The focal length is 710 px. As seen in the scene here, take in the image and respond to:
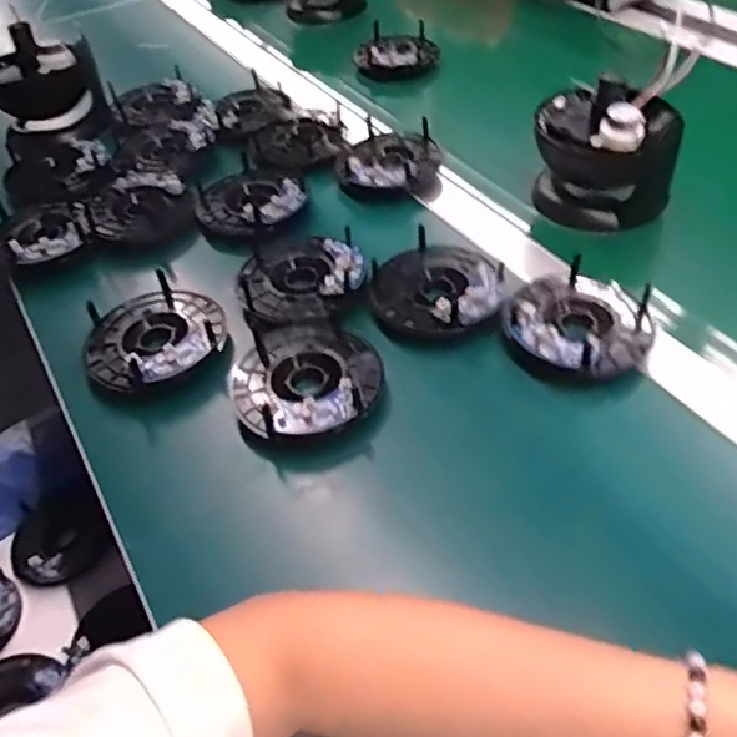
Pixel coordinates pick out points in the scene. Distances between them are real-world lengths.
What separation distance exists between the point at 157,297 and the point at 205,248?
8.5 centimetres

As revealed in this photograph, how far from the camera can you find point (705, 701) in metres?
0.27

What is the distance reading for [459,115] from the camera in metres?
1.27

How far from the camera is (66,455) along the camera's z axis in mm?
704

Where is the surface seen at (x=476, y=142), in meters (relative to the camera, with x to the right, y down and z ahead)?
(0.201, -0.419, 1.288)

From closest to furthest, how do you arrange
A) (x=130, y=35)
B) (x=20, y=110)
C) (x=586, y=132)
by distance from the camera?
(x=586, y=132), (x=20, y=110), (x=130, y=35)

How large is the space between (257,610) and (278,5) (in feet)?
3.39

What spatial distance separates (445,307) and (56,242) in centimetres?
34.2

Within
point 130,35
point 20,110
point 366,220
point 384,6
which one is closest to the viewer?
point 366,220

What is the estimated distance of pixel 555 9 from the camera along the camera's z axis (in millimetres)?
1071

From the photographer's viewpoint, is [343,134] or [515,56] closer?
[343,134]

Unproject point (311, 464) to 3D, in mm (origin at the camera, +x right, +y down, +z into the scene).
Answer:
(-38, 62, 474)

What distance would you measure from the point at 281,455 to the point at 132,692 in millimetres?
208

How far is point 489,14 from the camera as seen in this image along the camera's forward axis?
1113 mm

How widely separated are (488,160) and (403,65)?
1.697 feet

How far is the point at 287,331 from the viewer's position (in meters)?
0.52

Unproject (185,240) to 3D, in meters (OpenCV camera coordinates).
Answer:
(-0.163, -0.115, 0.625)

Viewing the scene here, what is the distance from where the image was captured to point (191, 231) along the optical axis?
2.043ft

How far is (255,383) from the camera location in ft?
1.60

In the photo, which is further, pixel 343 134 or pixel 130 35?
pixel 130 35

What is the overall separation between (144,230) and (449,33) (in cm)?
79.3

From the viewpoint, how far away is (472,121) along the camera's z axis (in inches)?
49.86

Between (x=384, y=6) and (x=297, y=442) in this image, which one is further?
(x=384, y=6)
